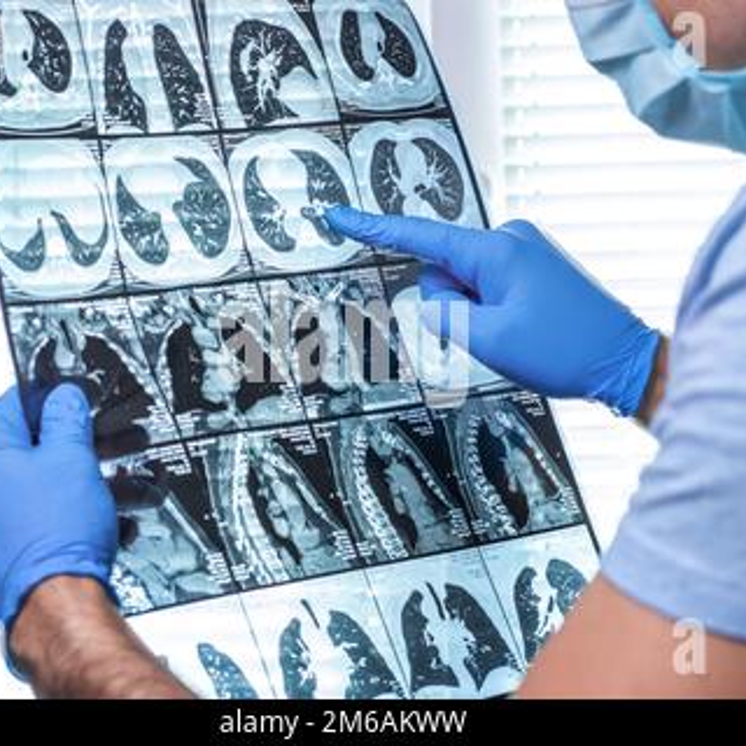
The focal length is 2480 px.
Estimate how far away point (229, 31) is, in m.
1.318
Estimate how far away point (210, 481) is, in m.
1.250
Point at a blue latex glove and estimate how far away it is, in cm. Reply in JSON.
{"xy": [521, 306], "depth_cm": 130.9}
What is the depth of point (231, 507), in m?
1.254
